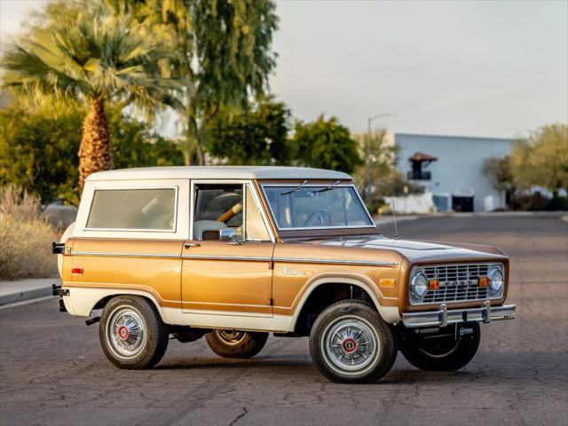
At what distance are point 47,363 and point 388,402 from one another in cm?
434

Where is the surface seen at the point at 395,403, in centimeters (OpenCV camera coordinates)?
(94, 160, 923)

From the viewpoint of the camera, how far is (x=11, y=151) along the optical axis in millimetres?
40219

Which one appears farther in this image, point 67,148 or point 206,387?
point 67,148

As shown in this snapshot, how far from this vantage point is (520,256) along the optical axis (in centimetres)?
3281

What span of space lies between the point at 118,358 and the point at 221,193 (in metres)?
2.01

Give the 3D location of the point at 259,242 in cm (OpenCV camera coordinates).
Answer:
(-24, 29, 1067)

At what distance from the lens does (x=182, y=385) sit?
10.3 metres

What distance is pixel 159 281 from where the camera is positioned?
36.3 feet

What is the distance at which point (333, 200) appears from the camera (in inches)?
457

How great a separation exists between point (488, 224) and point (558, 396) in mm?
57116

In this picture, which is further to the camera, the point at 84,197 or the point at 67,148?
the point at 67,148

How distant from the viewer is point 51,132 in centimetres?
4097

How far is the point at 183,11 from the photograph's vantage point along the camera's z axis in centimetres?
5091

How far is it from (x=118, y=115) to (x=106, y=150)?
9.21m

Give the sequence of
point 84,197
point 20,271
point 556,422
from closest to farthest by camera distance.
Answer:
point 556,422, point 84,197, point 20,271

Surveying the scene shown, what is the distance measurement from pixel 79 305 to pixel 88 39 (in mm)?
21552

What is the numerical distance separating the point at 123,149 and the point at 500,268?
3316cm

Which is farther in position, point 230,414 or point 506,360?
point 506,360

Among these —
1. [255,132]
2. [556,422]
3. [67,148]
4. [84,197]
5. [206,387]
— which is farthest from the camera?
[255,132]

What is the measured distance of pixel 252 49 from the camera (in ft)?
166

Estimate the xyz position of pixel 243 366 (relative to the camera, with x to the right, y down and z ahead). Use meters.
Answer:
(-0.42, 1.61, 11.49)

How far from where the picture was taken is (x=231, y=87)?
51312 mm
